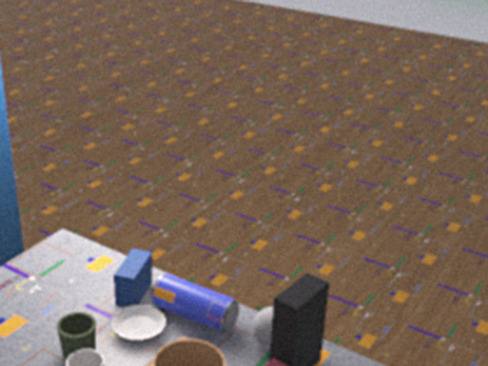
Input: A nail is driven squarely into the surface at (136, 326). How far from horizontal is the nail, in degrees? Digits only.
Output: 89
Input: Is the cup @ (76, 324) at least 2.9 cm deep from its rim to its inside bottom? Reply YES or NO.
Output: YES
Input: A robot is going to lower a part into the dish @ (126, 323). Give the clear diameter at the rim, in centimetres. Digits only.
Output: 8.0
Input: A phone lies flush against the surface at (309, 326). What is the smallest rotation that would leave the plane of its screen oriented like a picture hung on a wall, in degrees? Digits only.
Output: 0
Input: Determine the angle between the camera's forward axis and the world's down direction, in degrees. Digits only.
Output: 62
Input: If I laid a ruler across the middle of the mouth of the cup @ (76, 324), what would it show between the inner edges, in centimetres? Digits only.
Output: 4.9
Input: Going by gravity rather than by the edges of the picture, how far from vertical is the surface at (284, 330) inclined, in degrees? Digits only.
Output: 0
